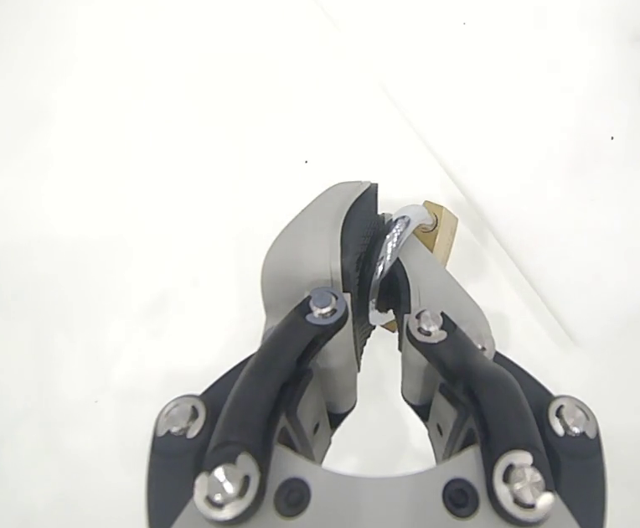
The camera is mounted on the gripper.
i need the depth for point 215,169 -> About 18.5 centimetres
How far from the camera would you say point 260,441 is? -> About 7.1 centimetres
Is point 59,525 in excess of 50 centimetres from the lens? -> No
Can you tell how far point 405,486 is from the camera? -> About 6.5 centimetres
